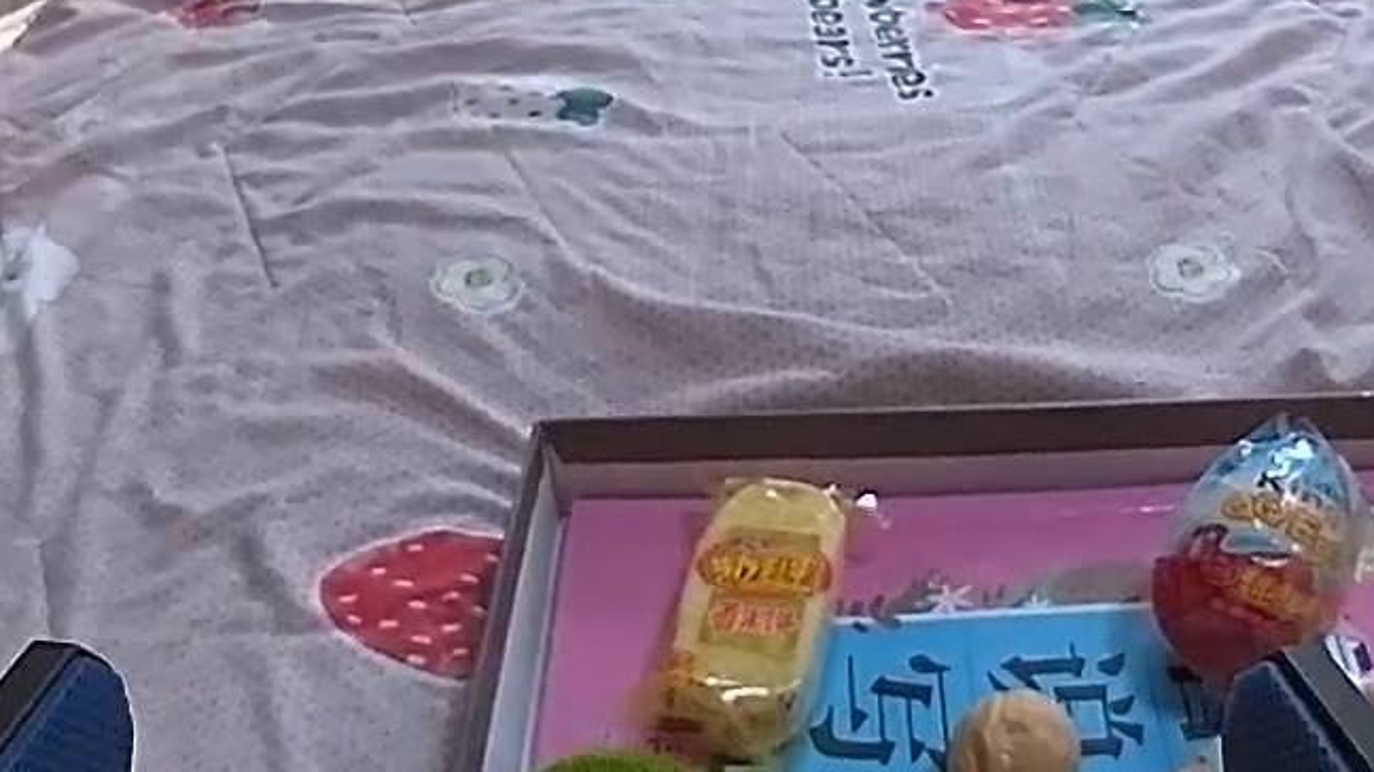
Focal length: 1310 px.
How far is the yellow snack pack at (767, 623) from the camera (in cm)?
35.4
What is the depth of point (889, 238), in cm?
50.7
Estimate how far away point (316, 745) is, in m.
0.337
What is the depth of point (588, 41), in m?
0.663
